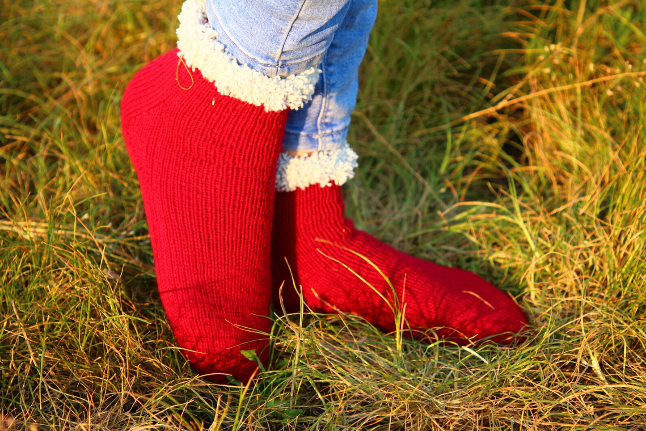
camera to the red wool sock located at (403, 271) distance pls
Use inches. approximately 27.2 in
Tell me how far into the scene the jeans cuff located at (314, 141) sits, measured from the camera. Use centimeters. approximately 63.9 cm
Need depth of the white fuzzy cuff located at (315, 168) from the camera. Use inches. approximately 25.4 in
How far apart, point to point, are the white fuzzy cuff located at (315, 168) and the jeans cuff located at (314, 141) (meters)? approximately 0.024 m
